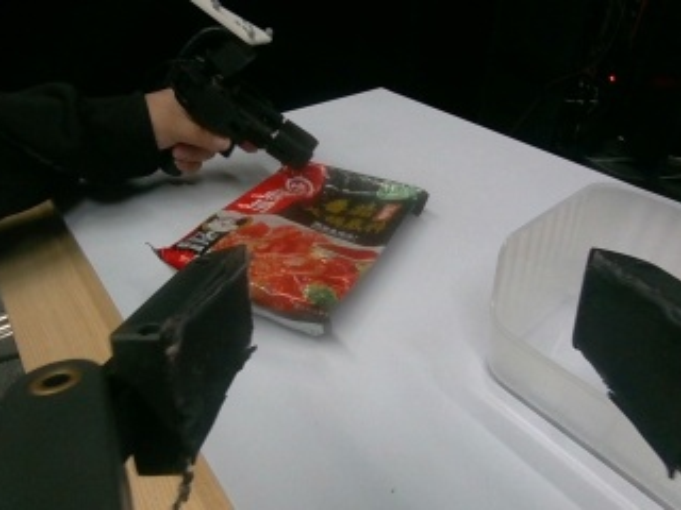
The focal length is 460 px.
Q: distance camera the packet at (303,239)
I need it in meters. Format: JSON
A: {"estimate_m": 0.361}
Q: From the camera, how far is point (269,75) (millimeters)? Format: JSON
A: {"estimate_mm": 1405}
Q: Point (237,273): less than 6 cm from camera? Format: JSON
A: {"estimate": false}
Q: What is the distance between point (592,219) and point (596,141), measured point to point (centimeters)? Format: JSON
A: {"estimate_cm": 202.1}
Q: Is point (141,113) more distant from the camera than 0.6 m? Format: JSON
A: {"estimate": false}
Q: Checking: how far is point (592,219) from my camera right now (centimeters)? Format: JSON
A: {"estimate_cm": 31.2}
